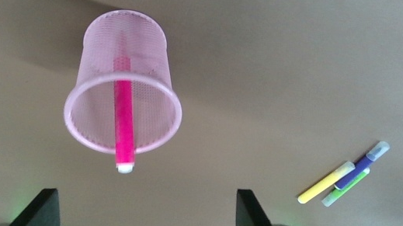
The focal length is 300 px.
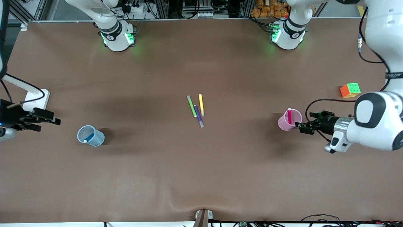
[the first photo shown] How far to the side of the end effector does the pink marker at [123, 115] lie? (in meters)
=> 0.024 metres to the left
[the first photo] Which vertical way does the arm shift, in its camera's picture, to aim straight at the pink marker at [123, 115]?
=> up
